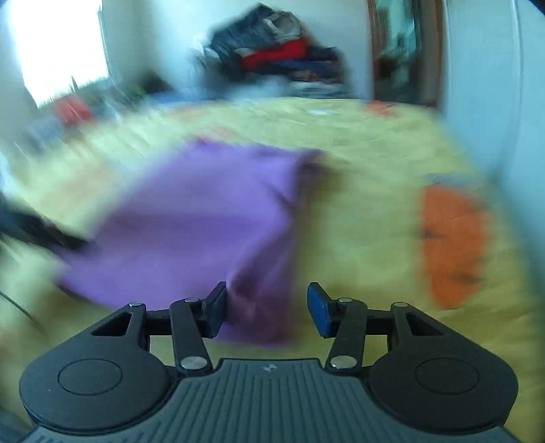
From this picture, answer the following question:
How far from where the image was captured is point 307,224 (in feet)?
0.793

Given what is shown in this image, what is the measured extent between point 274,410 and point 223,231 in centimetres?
18.5

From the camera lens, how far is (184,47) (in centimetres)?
227.1

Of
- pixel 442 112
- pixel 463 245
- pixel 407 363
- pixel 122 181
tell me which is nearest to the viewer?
pixel 407 363

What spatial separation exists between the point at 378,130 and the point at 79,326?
1.777ft

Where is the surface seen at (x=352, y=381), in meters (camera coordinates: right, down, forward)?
(0.019, 0.035, 0.049)

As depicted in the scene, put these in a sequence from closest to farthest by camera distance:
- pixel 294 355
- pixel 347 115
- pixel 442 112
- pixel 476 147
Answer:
1. pixel 294 355
2. pixel 347 115
3. pixel 476 147
4. pixel 442 112

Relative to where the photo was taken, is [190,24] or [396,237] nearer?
[396,237]

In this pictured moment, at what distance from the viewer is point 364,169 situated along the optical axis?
1.033 feet

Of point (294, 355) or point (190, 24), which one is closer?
point (294, 355)

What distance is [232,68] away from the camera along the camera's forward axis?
176.7cm

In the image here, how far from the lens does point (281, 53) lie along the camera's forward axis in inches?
65.50

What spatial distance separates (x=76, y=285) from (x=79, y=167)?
54.8cm

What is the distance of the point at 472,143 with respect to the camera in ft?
2.325

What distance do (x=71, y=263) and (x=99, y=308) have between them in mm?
63

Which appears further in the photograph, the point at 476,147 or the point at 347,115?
the point at 476,147

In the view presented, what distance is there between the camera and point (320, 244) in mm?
217

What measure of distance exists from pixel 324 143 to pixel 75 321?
1.369ft

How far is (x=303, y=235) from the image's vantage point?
22.8 centimetres

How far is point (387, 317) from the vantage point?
0.082m

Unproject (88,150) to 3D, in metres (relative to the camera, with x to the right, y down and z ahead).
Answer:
(-0.608, -0.262, 0.655)

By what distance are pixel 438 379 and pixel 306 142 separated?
1.337 feet

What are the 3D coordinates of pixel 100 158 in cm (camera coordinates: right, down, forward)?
(-46.1, -19.0, 55.2)
